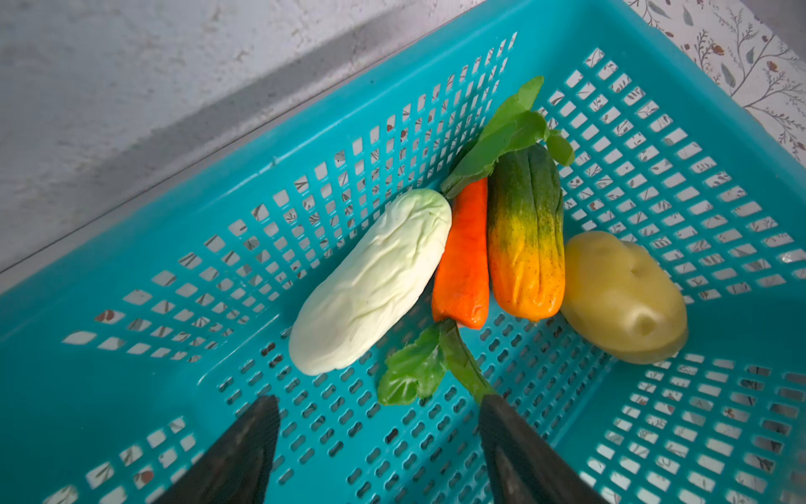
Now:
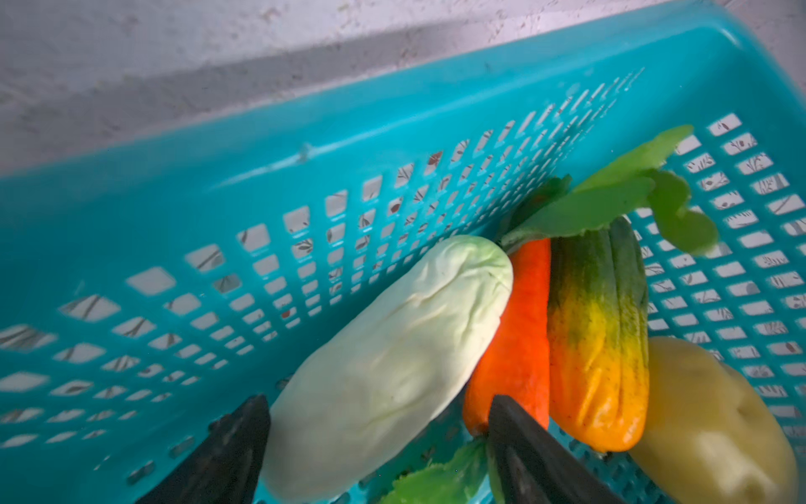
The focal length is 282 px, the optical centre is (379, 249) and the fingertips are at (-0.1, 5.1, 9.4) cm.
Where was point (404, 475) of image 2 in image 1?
[391, 354]
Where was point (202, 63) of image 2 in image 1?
[200, 105]
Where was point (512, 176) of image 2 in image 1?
[439, 135]
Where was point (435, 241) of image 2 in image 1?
[394, 197]
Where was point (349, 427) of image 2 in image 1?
[342, 324]
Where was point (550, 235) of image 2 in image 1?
[467, 176]
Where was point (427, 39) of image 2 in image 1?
[372, 31]
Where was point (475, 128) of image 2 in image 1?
[398, 105]
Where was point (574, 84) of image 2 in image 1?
[464, 57]
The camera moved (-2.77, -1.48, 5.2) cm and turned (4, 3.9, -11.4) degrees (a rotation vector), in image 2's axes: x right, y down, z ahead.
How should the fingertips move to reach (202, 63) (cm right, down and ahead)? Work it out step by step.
In image 1: (200, 105)
Lens distortion: small
Without the rotation = (200, 105) rotated by (-4, -3.9, 11.4) degrees = (210, 89)
Parallax in y = 89 - 63 = 26 px
Pixels from centre = 89 - 249 = -160 px
Depth = (focal length * move down - pixels from centre * move ahead) / parallax = (282 * (-1.48) - (-160) * 5.2) / 26 = (-417.36 - (-832)) / 26 = 414.64 / 26 = 15.9 cm
Right of the camera ≈ -9.9 cm
Down from the camera ≈ -9.8 cm
From the fingertips = (right, down, depth) - fingertips = (-9.9, -9.8, 15.9) - (-0.1, 5.1, 9.4) = (-9.8, -14.9, 6.5) cm
Would the fingertips close on that exact spot? no
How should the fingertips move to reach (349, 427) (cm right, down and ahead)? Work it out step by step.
In image 1: (342, 324)
Lens distortion: small
Without the rotation = (342, 324) rotated by (-4, -3.9, 11.4) degrees = (305, 335)
Parallax in y = 335 - 427 = -92 px
Pixels from centre = 335 - 249 = 86 px
Depth = (focal length * move down - pixels from centre * move ahead) / parallax = (282 * (-1.48) - 86 * 5.2) / (-92) = (-417.36 - 447.2) / (-92) = -864.56 / (-92) = 9.4 cm
Right of the camera ≈ -1.0 cm
Down from the camera ≈ 5.6 cm
From the fingertips = (right, down, depth) - fingertips = (-1.0, 5.6, 9.4) - (-0.1, 5.1, 9.4) = (-0.9, 0.5, 0.0) cm
Would the fingertips close on that exact spot? yes
